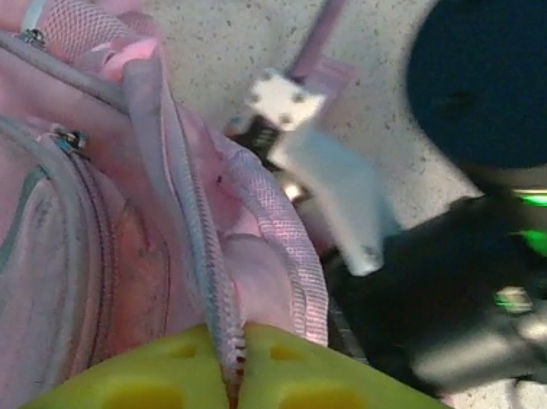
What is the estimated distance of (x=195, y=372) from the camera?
7.5cm

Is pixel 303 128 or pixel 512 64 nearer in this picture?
pixel 512 64

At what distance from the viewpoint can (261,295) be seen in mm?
104

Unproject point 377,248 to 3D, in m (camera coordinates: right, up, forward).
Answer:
(0.036, -0.015, 0.203)

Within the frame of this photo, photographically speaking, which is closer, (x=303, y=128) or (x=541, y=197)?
(x=541, y=197)

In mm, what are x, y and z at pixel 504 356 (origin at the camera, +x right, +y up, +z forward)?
(69, -45, 181)

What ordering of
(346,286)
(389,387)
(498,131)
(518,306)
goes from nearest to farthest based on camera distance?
(389,387) < (498,131) < (518,306) < (346,286)

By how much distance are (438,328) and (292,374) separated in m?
0.12

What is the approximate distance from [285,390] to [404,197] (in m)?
0.31

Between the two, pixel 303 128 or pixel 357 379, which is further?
pixel 303 128

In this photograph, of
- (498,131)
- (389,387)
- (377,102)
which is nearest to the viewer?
(389,387)

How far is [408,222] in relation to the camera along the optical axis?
1.198 feet

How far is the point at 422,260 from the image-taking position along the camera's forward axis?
191 mm

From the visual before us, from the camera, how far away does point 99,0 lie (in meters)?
0.39

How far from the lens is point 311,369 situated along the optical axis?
0.251 ft

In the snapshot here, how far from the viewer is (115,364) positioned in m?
0.08

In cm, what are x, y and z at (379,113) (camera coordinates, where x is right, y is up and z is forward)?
(7.1, 6.2, 38.4)

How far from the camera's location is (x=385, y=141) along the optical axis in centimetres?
37.9

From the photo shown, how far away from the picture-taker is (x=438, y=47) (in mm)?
126

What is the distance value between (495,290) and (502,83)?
0.268 feet

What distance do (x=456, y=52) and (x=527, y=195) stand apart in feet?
0.11

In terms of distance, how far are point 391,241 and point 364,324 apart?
3.0 cm
